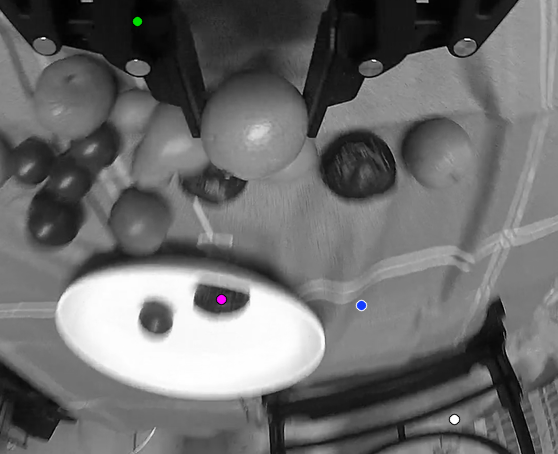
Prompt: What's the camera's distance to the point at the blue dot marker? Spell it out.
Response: Twelve inches.

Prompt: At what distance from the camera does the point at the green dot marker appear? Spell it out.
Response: Two inches.

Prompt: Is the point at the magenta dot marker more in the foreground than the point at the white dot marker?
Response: Yes.

